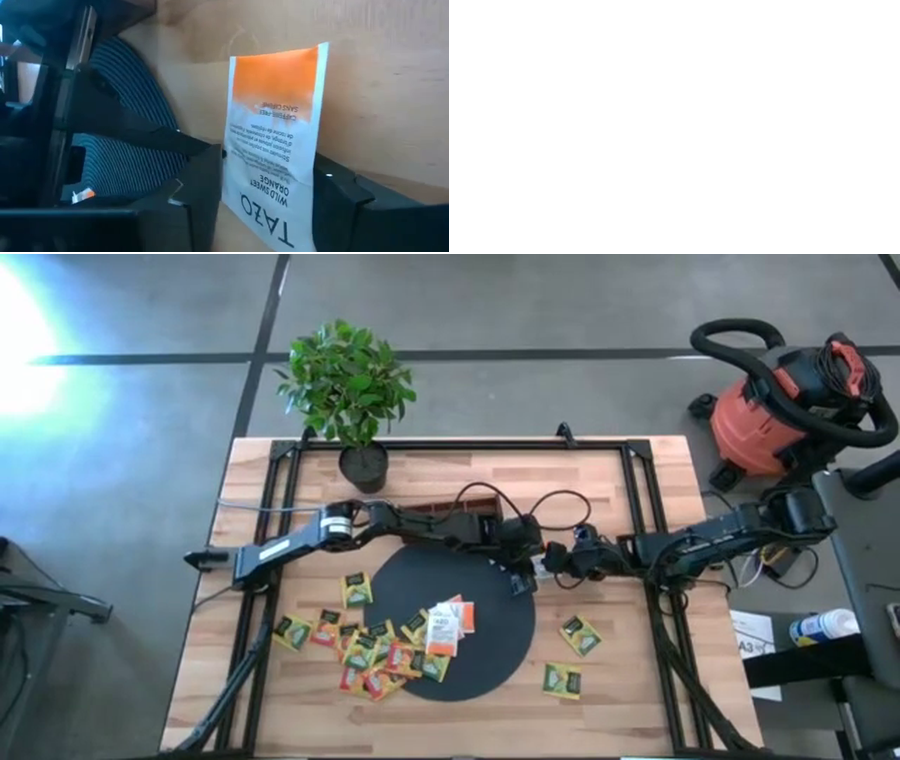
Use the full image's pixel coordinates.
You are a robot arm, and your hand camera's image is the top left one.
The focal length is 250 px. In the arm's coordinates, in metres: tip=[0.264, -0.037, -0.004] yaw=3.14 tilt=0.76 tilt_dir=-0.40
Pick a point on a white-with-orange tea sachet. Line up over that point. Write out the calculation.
White-with-orange tea sachet: pixel (274, 125)
Where the gripper would land: (264, 158)
Error right in the picture ~ 0.005 m
Error up in the picture ~ 0.016 m
Picture right, in the arm's axes = (cos(yaw), sin(yaw)) = (cos(3.14), sin(3.14)) = (-1.000, 0.002)
Picture up, in the arm's axes = (-sin(yaw), cos(yaw)) = (-0.002, -1.000)
Move = error right * picture right + error up * picture up = 0.005 * (-1.000, 0.002) + 0.016 * (-0.002, -1.000) = (-0.005, -0.016) m
Goal = tip + move = (0.264, -0.037) + (-0.005, -0.016) = (0.259, -0.053) m
Length of the move = sqrt((-0.005)**2 + (-0.016)**2) = 0.017 m
Lined up before the move (within 0.02 m)? 0.017 < 0.02, so yes
